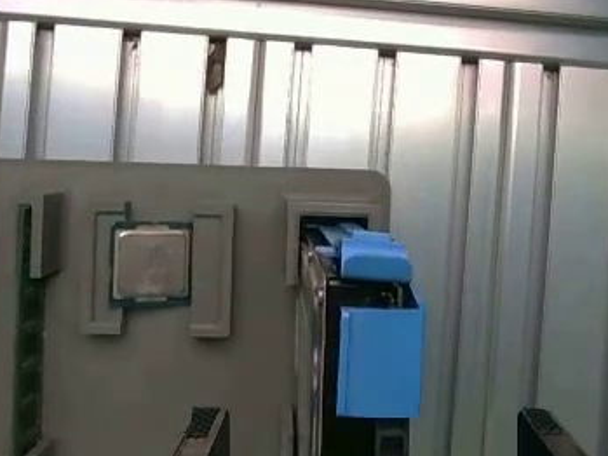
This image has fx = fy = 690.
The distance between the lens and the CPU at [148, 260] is 31 cm.
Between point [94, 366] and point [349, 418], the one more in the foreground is point [349, 418].
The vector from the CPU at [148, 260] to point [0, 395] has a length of 9 cm.
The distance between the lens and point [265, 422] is 32 cm.
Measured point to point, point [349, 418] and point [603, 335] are 21 cm apart.
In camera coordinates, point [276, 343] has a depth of 32 cm.
